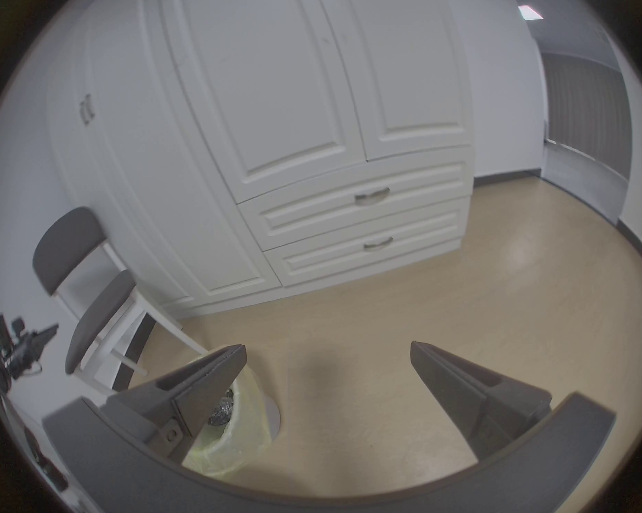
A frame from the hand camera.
Relative to the camera, is point <257, 277> farther off than point <394, 164>?
[1] No [2] Yes
2

Guess how far point <287, 143> is from the lens.
[1] 41.3 cm [2] 67.7 cm [3] 111.1 cm [4] 25.2 cm
1

which is deeper point <192, 344> or point <186, 287>
[1] point <192, 344> [2] point <186, 287>
2

Please determine whether point <275, 297> is closer to the camera than point <386, 338>.
[1] No [2] Yes
1

How far is it from point <287, 143> over to point <275, 297>?
[1] 124.9 cm [2] 259.7 cm [3] 28.9 cm [4] 60.1 cm
4

If you stretched a string from point <386, 338> straight to point <186, 287>, how long would it be?
[1] 131.2 cm [2] 84.1 cm
2

